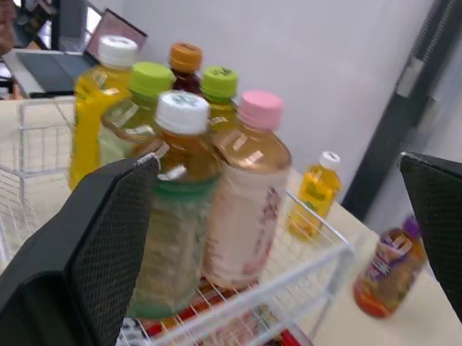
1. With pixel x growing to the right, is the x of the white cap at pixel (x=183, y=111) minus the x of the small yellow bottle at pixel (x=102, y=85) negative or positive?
Positive
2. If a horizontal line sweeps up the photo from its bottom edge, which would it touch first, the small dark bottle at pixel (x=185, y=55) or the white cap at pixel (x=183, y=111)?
The white cap
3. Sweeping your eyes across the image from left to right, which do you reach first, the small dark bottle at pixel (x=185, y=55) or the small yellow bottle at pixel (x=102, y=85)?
The small yellow bottle
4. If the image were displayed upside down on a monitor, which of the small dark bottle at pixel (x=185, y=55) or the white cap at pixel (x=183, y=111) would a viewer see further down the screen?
The small dark bottle
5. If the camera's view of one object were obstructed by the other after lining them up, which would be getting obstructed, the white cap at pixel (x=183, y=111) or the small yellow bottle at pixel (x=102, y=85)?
The small yellow bottle
